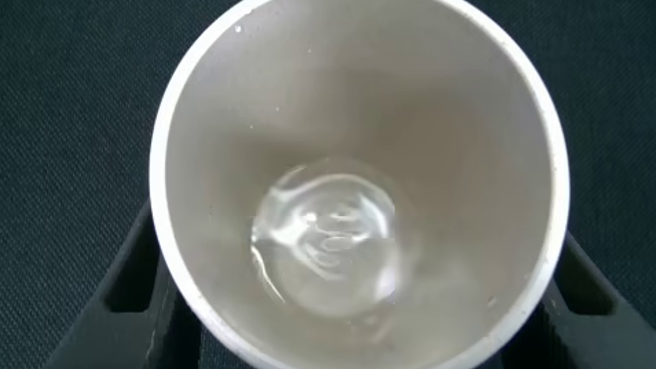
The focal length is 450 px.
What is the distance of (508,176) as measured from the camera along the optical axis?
3.55 inches

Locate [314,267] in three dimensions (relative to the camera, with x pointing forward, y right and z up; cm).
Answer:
(13.5, -0.4, -2.5)

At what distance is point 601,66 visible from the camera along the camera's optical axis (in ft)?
0.679

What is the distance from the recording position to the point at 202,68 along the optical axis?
0.082 metres

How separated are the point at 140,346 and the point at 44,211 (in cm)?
13.3

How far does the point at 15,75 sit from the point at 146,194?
0.271ft

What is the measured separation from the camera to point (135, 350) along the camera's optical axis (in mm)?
69

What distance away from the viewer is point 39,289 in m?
0.164

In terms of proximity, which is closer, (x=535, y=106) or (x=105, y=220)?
(x=535, y=106)

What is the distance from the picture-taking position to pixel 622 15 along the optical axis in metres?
0.215

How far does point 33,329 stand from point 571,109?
9.38 inches

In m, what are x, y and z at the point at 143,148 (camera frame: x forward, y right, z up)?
(0.182, -0.077, 0.015)

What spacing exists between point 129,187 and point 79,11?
8.8cm

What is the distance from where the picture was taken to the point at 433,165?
0.379ft

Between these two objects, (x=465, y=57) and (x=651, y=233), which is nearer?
(x=465, y=57)

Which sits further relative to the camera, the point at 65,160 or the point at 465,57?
the point at 65,160

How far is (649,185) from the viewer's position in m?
0.193

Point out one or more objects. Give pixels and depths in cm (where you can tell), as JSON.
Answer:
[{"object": "little clear water", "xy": [328, 233]}, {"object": "beige cup", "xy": [444, 116], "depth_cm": 10.4}]
